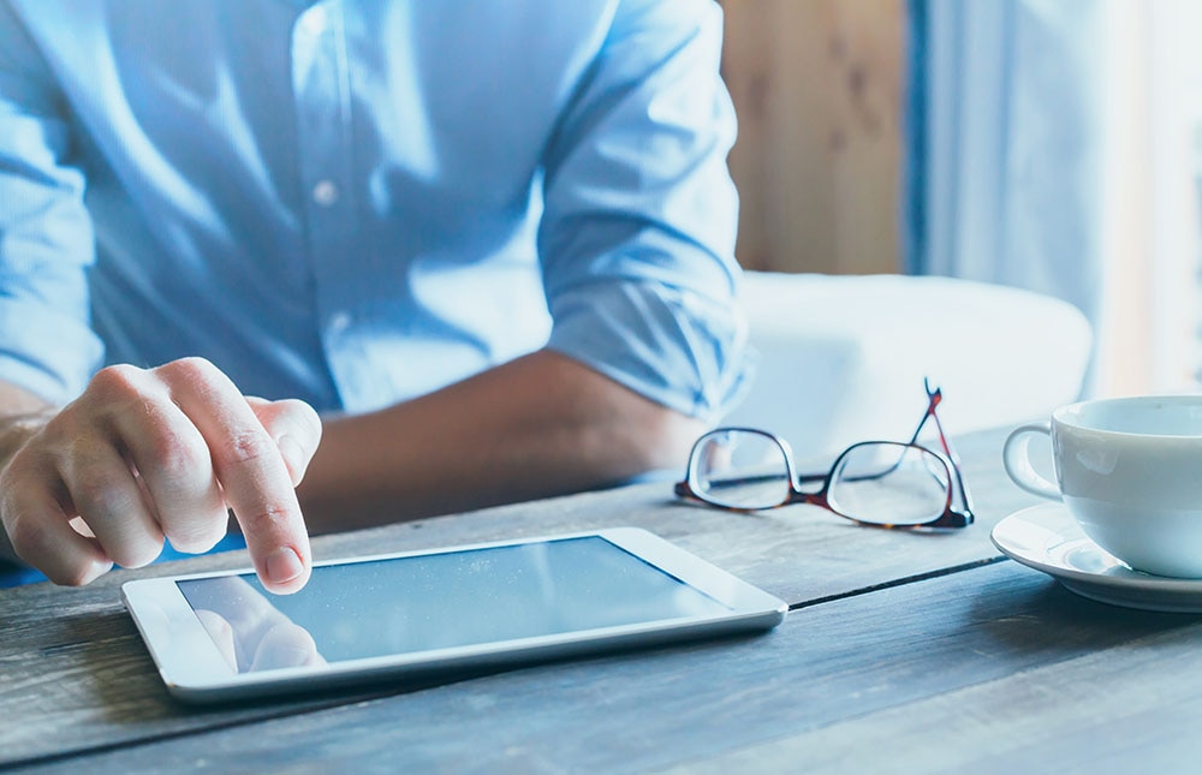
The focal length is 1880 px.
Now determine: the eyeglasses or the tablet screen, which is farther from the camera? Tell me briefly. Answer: the eyeglasses
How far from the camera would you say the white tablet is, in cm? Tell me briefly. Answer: The depth is 57 cm.
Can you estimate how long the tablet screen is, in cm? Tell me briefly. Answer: Maybe 16 cm.
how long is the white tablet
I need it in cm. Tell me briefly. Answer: That's around 19 cm.
